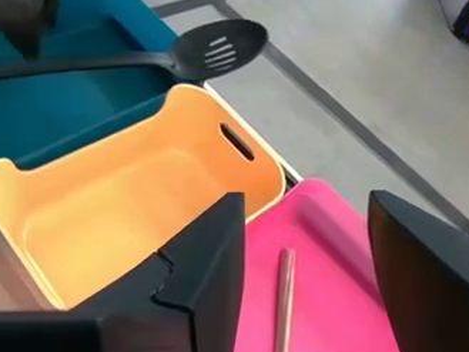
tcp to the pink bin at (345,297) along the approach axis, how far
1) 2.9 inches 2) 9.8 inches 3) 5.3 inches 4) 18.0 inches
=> 2) 9.8 inches
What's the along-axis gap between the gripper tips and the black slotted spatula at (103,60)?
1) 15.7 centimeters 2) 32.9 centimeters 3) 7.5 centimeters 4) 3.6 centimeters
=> 2) 32.9 centimeters
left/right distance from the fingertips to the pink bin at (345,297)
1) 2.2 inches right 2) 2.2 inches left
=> 1) 2.2 inches right
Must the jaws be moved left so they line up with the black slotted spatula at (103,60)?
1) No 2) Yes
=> 2) Yes
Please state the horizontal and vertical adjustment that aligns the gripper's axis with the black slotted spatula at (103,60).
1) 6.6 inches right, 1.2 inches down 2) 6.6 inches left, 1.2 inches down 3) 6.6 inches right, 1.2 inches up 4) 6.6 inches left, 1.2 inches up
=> 2) 6.6 inches left, 1.2 inches down
